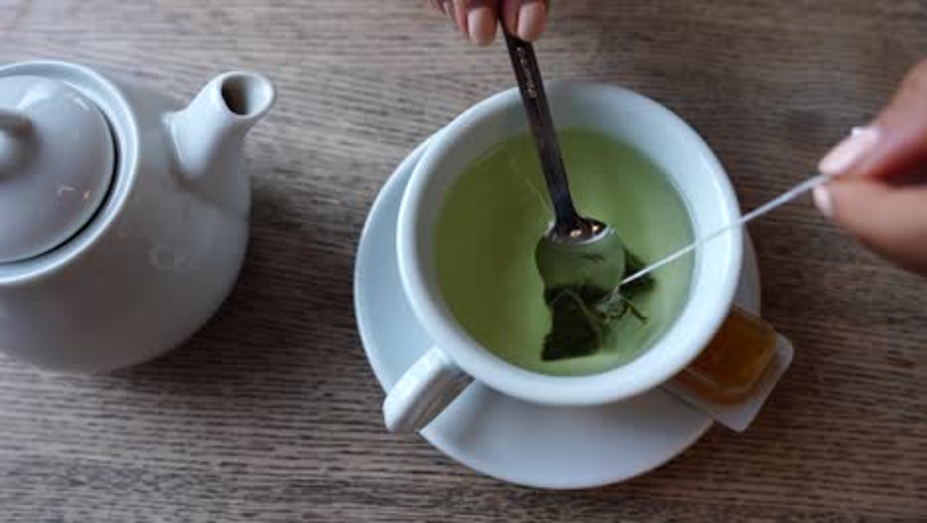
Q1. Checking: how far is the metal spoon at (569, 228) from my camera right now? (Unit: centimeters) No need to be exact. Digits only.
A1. 46

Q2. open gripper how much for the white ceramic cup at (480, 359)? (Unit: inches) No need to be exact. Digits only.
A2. 4

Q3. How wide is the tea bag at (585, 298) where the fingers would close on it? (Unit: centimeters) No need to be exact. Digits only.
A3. 5

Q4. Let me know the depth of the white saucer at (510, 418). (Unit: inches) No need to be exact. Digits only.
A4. 18

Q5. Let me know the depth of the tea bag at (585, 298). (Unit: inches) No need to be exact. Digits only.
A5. 18

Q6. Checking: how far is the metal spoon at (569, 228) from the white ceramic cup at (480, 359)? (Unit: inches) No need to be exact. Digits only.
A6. 3

